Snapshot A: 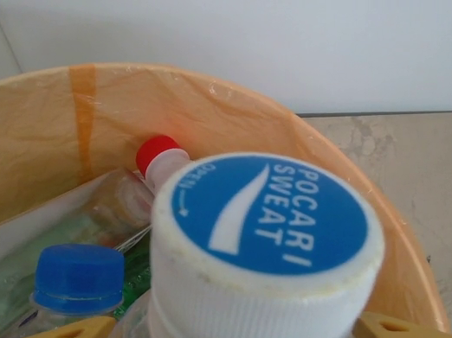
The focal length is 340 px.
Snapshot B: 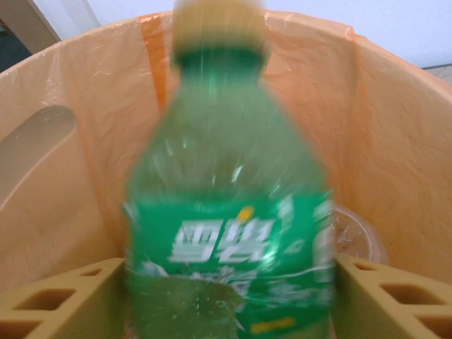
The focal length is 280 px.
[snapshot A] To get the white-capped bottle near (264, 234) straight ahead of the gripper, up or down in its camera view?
up
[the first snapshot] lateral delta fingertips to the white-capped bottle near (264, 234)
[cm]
0.6 cm right
